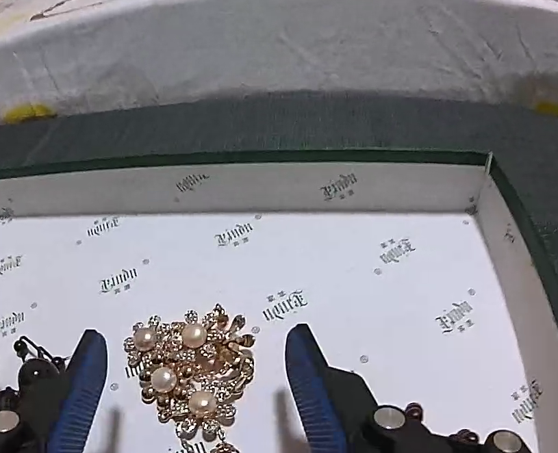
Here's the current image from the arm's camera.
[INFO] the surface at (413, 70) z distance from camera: 35.0 centimetres
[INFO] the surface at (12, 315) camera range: 16.7 centimetres
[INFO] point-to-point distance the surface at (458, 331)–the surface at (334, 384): 8.5 centimetres
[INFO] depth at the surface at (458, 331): 15.5 centimetres
